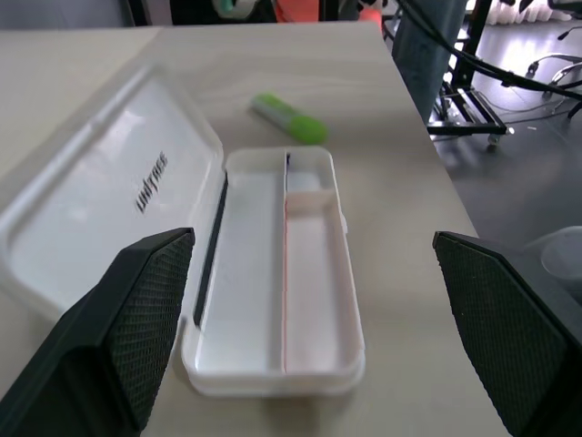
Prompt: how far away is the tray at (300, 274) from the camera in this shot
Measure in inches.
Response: 8.6 in

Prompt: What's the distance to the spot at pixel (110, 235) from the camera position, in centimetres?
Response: 16.1 cm

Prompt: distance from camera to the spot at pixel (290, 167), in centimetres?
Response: 29.7 cm

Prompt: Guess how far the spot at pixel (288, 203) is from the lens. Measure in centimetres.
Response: 25.8 cm

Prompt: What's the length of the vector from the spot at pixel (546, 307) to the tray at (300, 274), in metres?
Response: 0.162 m

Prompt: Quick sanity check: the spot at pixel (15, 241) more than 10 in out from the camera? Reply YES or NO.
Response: NO

